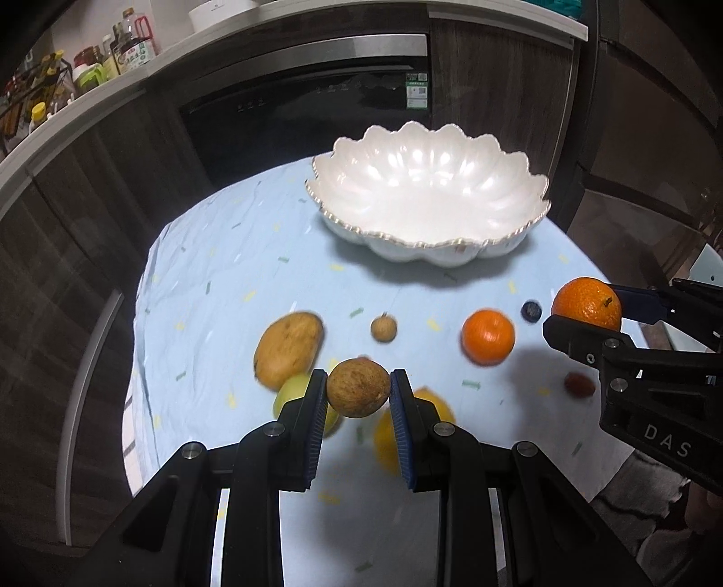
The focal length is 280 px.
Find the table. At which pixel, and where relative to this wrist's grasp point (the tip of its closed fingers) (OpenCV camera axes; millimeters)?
(217, 253), offset (-186, -106, 200)

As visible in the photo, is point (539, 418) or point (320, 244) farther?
point (320, 244)

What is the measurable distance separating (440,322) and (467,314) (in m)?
0.03

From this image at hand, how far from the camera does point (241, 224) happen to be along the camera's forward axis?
1.183 feet

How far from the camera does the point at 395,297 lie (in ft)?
0.87

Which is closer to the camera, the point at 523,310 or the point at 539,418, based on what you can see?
the point at 539,418

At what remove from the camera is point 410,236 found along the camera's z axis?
0.30 metres

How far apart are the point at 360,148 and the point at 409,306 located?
9.78 inches

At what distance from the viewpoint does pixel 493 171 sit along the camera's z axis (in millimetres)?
322

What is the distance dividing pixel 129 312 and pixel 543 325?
68.2 centimetres

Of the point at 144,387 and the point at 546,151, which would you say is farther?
the point at 546,151

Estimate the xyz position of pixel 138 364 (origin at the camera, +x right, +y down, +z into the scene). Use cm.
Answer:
(-25.0, 6.5, 23.8)

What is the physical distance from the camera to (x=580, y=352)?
0.311ft

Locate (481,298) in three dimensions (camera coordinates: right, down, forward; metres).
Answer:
(0.119, -0.008, 0.250)

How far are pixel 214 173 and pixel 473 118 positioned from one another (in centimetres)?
65.9

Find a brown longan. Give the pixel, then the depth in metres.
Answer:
(384, 329), 0.228 metres

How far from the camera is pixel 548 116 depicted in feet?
1.29

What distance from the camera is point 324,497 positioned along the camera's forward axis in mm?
168

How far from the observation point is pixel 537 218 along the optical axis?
8.57 inches
